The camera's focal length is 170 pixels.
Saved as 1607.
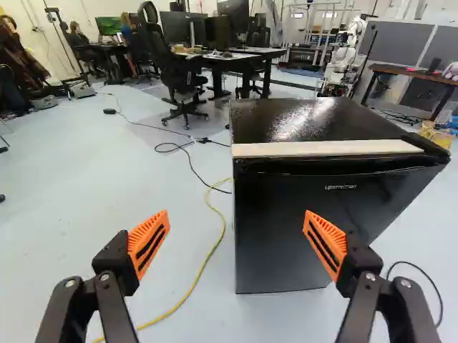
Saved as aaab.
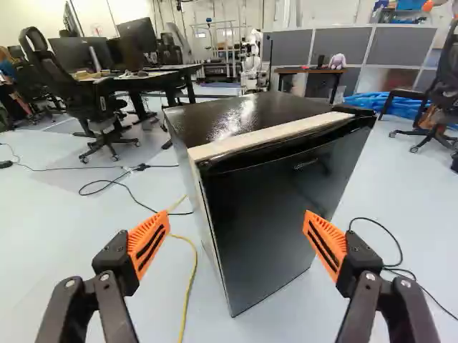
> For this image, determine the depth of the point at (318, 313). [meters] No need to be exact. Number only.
0.7
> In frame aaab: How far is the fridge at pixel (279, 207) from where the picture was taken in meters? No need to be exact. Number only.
0.4
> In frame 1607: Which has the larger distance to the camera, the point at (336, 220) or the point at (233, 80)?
point at (233, 80)
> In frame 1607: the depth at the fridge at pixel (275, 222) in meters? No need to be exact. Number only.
0.5
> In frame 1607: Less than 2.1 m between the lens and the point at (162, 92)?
No
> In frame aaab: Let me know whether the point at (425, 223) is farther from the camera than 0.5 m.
Yes
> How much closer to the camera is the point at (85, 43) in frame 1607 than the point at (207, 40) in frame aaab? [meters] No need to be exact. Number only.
1.4
